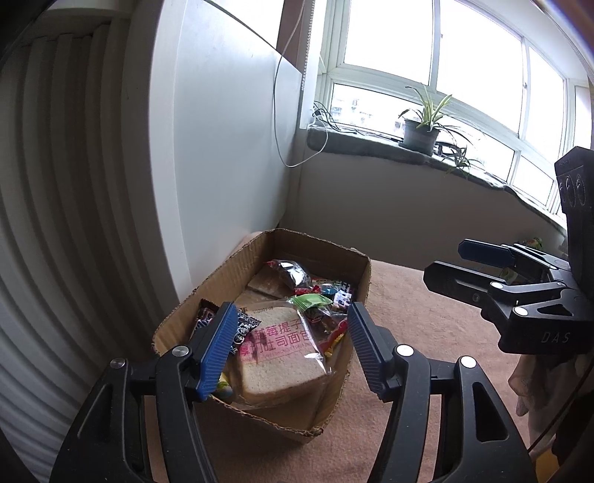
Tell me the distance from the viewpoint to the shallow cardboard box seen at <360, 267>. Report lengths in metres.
approx. 0.330 metres
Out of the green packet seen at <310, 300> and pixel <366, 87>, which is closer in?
the green packet seen at <310, 300>
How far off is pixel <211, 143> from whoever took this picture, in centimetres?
approx. 26.1 centimetres
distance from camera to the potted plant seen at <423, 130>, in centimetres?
approx. 65.6 centimetres
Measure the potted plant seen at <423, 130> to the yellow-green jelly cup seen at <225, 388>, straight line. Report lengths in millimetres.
approx. 912 millimetres
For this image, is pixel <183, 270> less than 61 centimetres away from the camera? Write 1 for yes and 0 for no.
1
